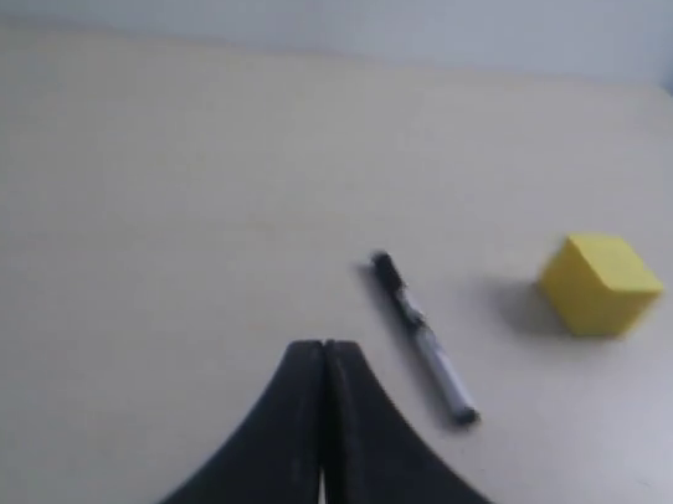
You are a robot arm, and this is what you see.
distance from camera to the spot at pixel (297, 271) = 47.3 centimetres.
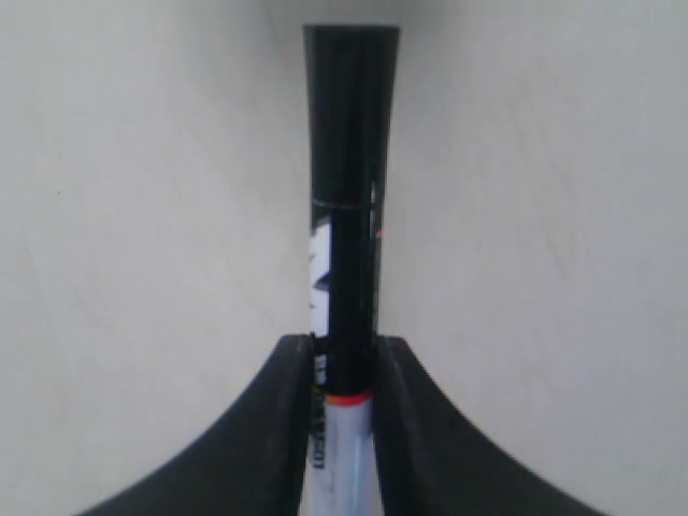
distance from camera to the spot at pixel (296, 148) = 14.2 centimetres.
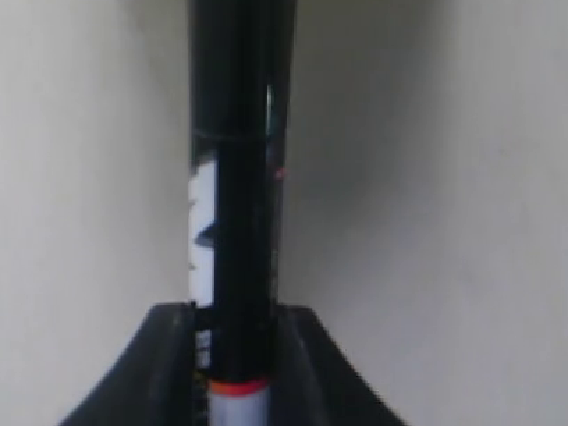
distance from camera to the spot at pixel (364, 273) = 13.1 centimetres.
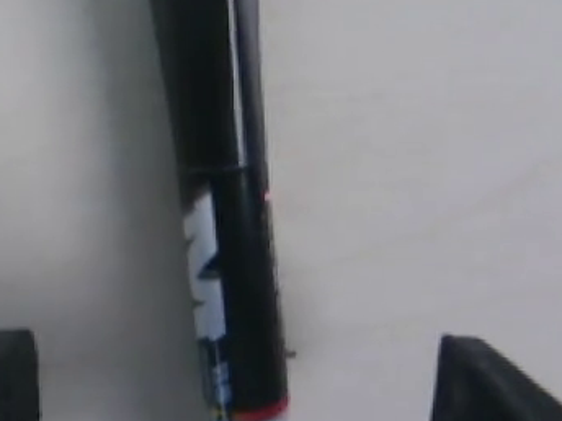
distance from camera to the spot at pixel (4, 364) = 10.1 centimetres.
